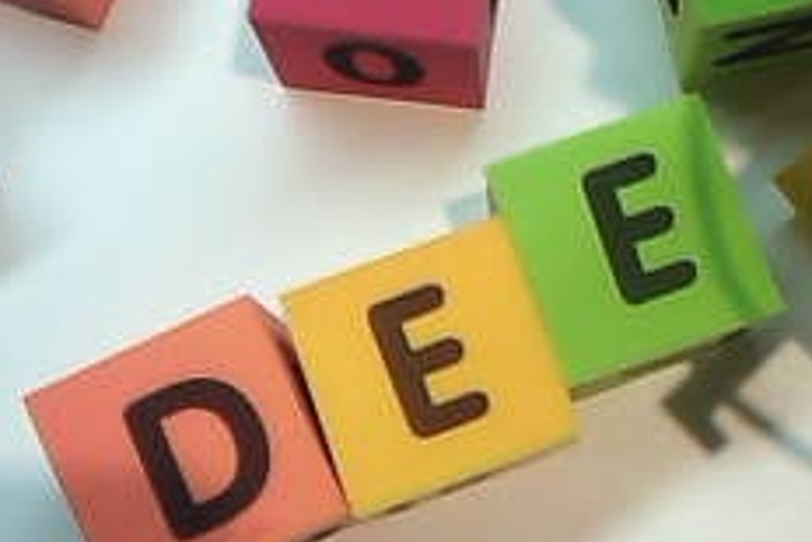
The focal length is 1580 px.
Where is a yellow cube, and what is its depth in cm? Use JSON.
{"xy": [428, 361], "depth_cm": 33.0}
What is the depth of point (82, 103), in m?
0.388
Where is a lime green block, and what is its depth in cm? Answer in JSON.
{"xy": [631, 229], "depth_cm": 33.6}
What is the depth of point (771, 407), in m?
0.380
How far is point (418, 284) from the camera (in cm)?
33.3
